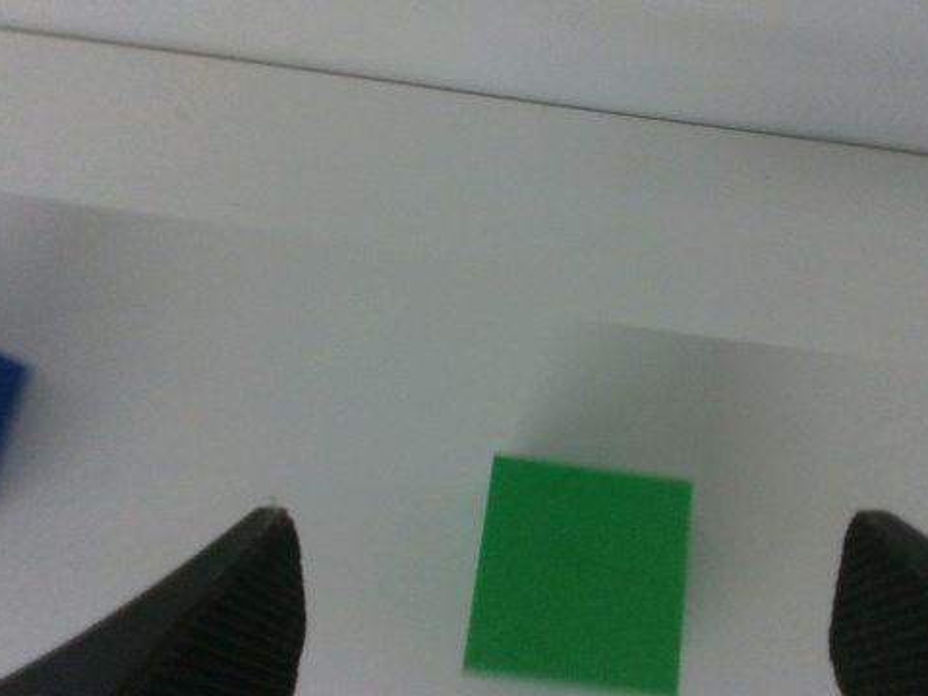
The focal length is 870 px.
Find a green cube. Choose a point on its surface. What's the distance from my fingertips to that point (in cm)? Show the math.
Where the fingertips would meet: pixel (559, 588), depth ≈ 11.9 cm
Green cube: pixel (580, 573), depth ≈ 21.3 cm
Forward = object depth − fingertip depth = 21.3 − 11.9 = 9.4 cm
Right of the fingertips ≈ 1.1 cm
Down from the fingertips ≈ 2.2 cm
Total distance = √(forward² + right² + down²) = √(9.4² + 1.1² + 2.2²) = 9.7 cm
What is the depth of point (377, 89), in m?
0.304
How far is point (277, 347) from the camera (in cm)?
27.6
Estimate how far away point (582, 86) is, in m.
0.292
